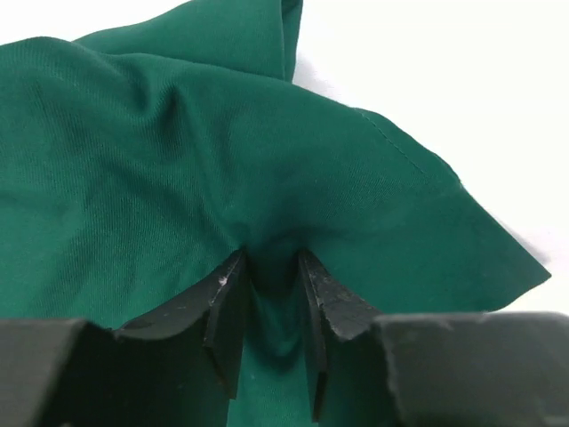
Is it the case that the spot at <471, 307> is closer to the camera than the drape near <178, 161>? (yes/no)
no
